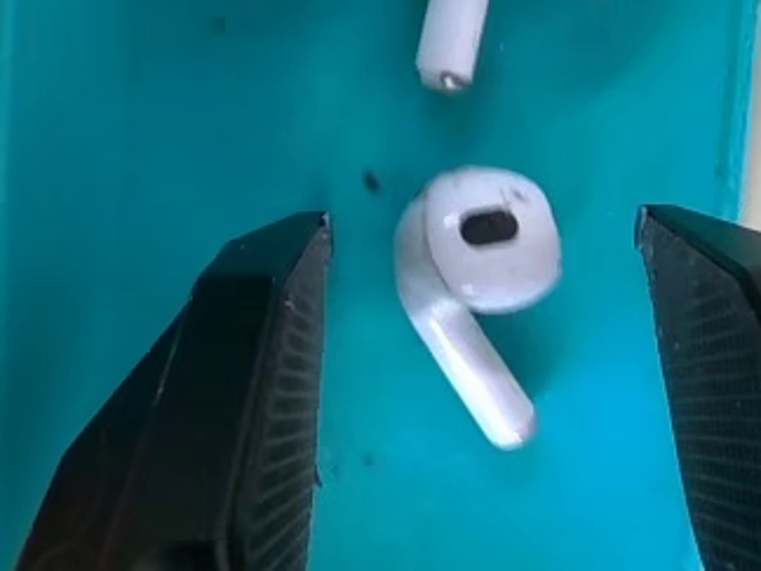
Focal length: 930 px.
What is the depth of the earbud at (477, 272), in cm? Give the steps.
Actual span: about 3.3 cm
Opposite edges: (477, 168), (477, 424)
Apparent span = 424 - 168 = 256 px
Depth = focal length * actual span / apparent span = 930 * 3.3 / 256 = 12.0 cm
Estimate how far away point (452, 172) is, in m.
0.120
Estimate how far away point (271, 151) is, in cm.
12.2
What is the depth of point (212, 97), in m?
0.121
